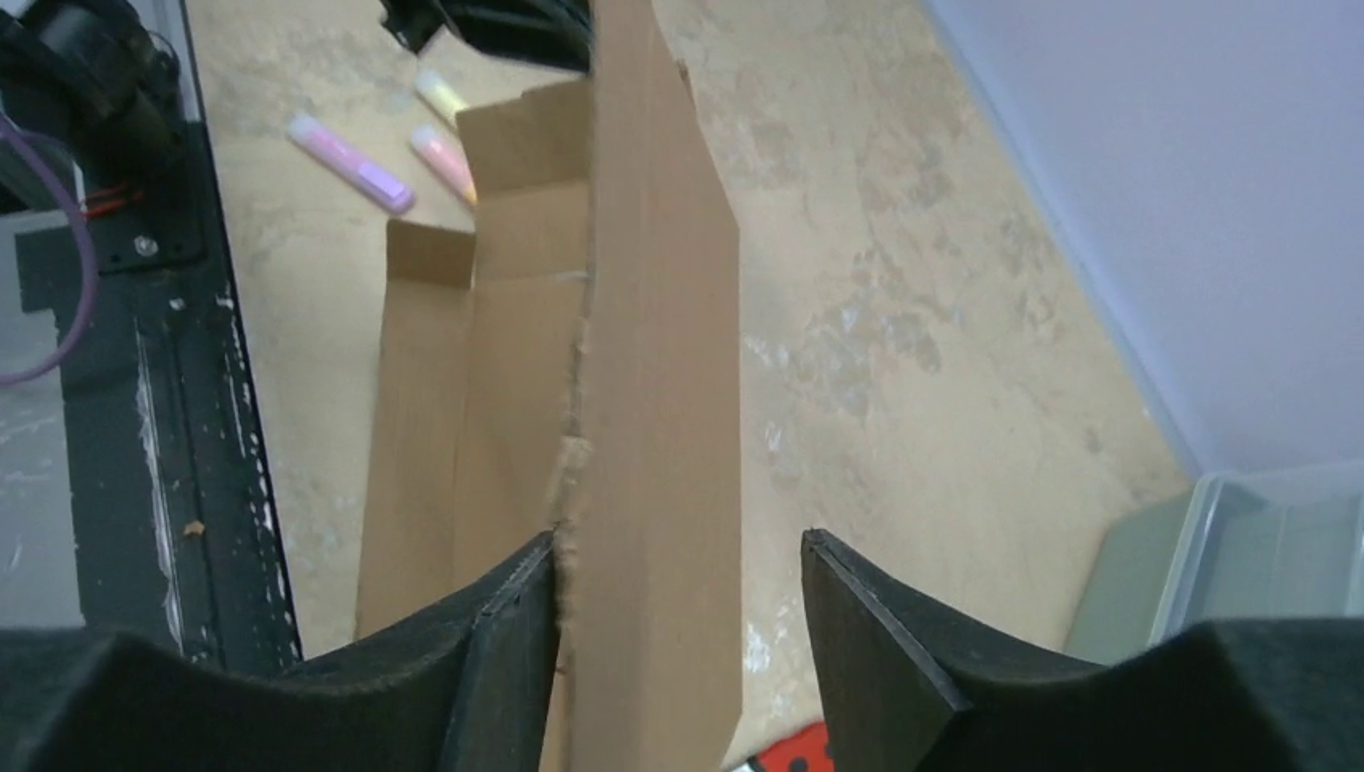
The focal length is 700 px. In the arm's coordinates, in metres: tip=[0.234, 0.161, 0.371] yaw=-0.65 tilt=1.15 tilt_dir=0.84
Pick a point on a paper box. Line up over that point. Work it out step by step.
Paper box: at (504, 451)
Spot straight below the gripper: (599, 598)
Offset right in the image ≈ -0.070 m
Offset up in the image ≈ 0.094 m
Image right, in the arm's axes = (cos(yaw), sin(yaw)) = (cos(-0.65), sin(-0.65)) = (0.796, -0.605)
Image up, in the arm's axes = (-sin(yaw), cos(yaw)) = (0.605, 0.796)
Move = offset right × image right + offset up × image up = -0.070 × (0.796, -0.605) + 0.094 × (0.605, 0.796) = (0.001, 0.117) m
Goal = tip + move = (0.234, 0.161) + (0.001, 0.117) = (0.235, 0.278) m
Distance to move = √(0.001² + 0.117²) = 0.117 m
Lined up before moving (within 0.02 m)? 0.117 ≥ 0.02, so no
